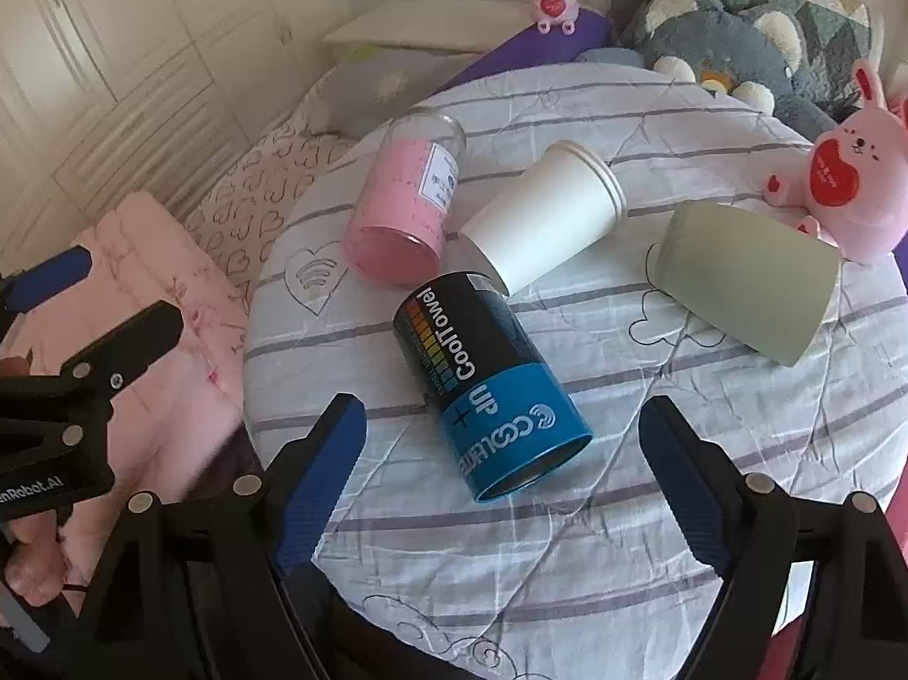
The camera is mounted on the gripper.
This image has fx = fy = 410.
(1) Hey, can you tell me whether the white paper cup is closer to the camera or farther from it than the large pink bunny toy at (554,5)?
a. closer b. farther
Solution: a
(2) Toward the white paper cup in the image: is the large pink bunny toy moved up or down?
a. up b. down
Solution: b
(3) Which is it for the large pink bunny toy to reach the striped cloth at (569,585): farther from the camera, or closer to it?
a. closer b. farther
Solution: a
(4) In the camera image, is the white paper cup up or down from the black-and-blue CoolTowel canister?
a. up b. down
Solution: a
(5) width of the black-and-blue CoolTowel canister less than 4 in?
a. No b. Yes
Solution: b
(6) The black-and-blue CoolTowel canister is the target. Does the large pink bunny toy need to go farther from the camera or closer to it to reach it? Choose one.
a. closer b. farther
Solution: a
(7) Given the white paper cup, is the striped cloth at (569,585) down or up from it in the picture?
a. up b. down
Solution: b
